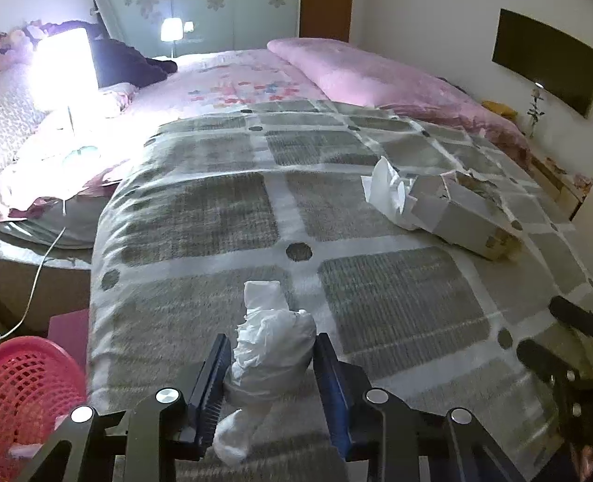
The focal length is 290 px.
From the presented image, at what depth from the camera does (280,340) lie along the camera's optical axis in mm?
97

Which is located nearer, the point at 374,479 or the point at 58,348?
the point at 374,479

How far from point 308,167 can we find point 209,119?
168 millimetres

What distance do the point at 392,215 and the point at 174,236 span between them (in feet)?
0.531

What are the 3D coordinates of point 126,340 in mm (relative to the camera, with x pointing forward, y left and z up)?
(128, 91, -52)

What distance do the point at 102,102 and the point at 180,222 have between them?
0.978 meters

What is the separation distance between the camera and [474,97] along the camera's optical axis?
6.327 ft

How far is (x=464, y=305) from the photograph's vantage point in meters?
0.173

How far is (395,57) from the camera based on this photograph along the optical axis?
2.805 meters

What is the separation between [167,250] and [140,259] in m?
0.019

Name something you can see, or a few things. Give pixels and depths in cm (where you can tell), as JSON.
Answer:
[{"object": "wall TV", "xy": [545, 64]}, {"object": "red mesh waste basket", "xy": [13, 409]}, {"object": "lit bedside lamp", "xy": [65, 69], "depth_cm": 39.7}, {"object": "crumpled white tissue wad", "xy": [270, 339], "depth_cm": 9.5}, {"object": "white cable", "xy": [37, 280]}, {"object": "checked bed blanket", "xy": [199, 215], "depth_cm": 20.2}]

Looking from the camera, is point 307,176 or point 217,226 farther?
point 307,176

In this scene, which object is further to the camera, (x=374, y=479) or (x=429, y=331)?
(x=429, y=331)

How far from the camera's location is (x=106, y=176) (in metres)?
0.541

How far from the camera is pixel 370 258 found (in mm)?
192

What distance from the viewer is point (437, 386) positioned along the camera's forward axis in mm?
131

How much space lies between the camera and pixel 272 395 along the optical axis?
9.2 centimetres

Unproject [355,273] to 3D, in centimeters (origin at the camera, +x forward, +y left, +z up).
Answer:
(18.1, -3.8, -2.0)
